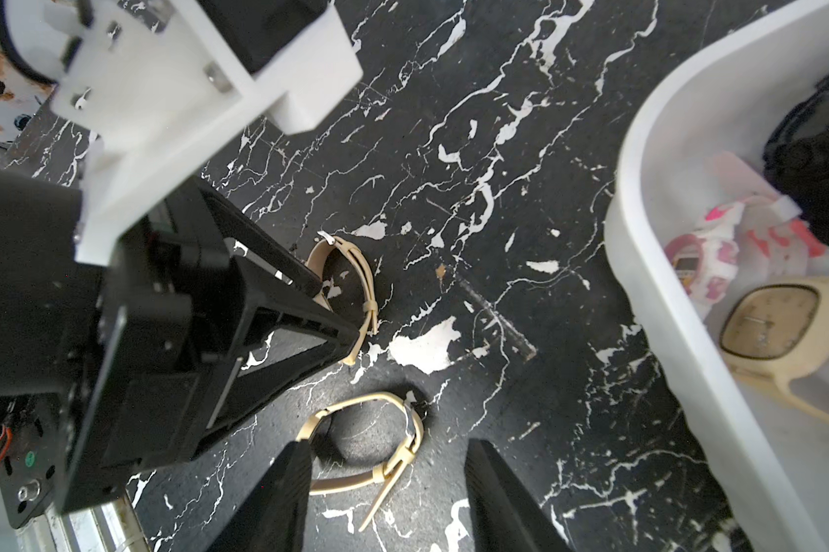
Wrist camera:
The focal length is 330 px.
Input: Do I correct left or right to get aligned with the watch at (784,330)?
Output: right
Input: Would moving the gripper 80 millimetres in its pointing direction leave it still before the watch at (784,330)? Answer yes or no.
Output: no
